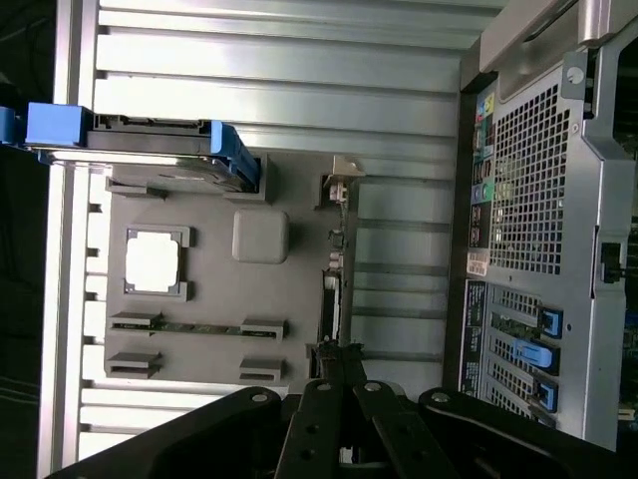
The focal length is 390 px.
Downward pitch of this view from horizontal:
89°
